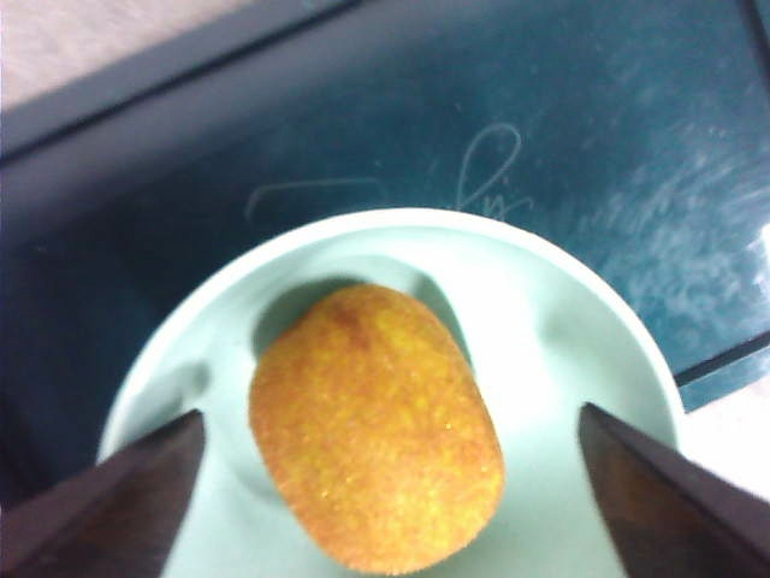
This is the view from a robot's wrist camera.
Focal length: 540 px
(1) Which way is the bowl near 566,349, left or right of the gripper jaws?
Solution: Pretty sure it's right.
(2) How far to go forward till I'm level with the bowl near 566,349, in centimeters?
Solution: 3.2 centimeters.
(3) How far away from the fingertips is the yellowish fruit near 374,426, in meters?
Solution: Around 0.006 meters to the yellowish fruit near 374,426.
